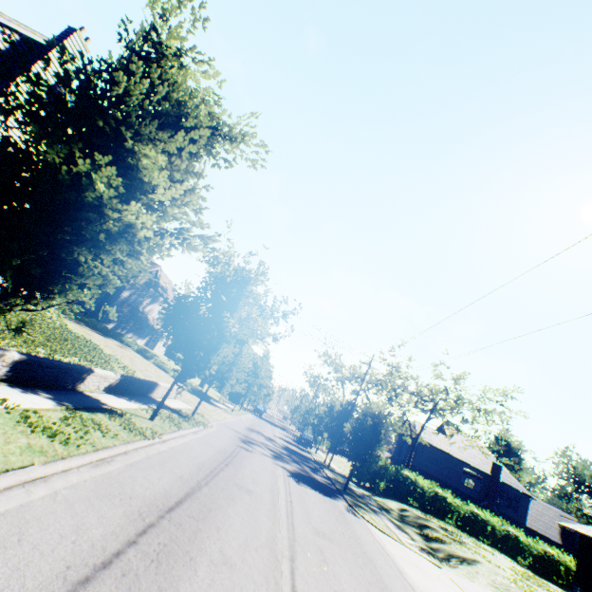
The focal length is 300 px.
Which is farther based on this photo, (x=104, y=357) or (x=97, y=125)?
(x=104, y=357)

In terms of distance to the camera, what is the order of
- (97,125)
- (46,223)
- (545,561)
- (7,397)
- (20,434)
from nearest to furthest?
(46,223) → (97,125) → (20,434) → (7,397) → (545,561)

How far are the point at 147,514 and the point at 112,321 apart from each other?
32.2 metres

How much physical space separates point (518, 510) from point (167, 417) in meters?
48.1

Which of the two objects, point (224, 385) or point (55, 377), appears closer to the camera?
point (55, 377)

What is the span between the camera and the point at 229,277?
12.4m

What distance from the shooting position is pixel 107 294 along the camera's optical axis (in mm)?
31741

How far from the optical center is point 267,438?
86.5 feet

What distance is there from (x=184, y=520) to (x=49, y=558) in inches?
110

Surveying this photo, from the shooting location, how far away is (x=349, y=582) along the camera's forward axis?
23.0 ft

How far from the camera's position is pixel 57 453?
18.2 feet

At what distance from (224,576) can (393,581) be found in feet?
21.4

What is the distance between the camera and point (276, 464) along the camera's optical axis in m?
16.9

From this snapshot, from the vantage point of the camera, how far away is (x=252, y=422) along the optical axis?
114 ft

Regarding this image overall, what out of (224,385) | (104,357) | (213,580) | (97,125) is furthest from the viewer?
(104,357)

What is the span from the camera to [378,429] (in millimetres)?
20925

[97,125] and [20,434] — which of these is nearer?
[97,125]

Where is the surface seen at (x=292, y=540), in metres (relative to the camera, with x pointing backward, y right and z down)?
(-7.67, -0.09, 6.20)

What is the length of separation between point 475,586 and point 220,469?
12194mm

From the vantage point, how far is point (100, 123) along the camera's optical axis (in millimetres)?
3802

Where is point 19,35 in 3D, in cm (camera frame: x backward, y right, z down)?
(-1343, -1228, -1154)

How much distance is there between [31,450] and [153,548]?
2.75 metres

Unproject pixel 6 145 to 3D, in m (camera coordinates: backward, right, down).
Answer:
(-4.08, -3.91, -2.03)
